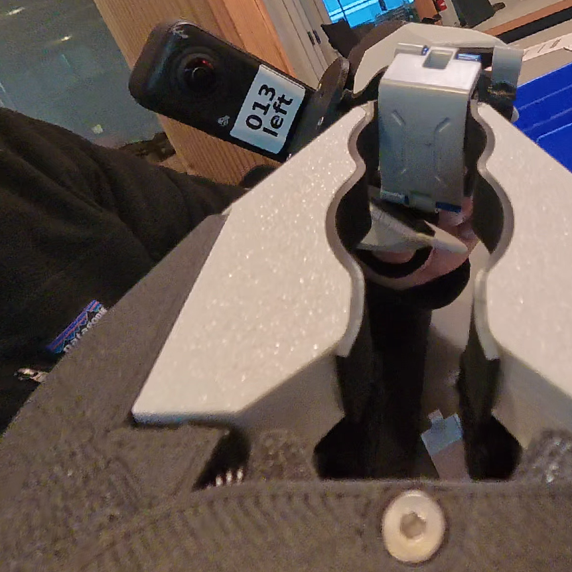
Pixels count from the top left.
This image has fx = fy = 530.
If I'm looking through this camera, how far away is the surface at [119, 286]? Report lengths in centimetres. 38.5
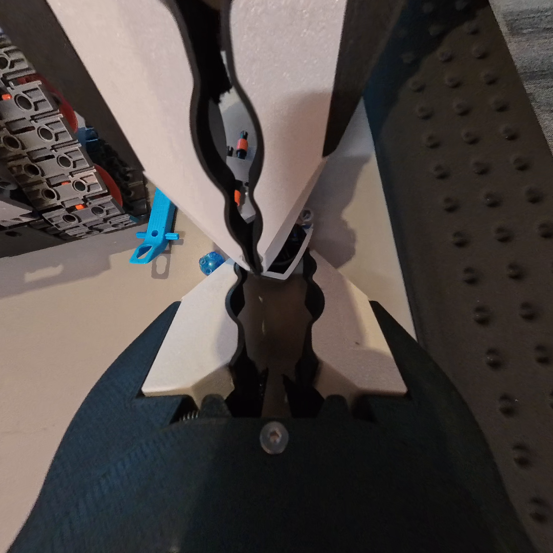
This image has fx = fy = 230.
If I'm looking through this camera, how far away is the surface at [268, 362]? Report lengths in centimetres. 14.1
